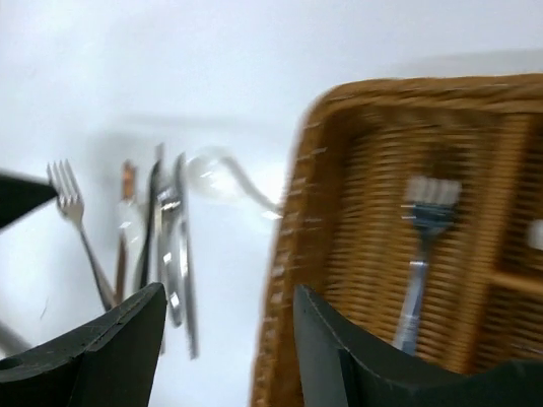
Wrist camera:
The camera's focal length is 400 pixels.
From the viewpoint of someone looking out from the camera, is the brown woven wicker tray near 372,134 on their right or left?
right
To hide the part of the brown woven wicker tray near 372,134, which half of the photo should you cover, the right or left?
right
A person stands in front of the camera, facing it. Which of their hands, right or left, is nearer to the silver fork near 431,198?
left
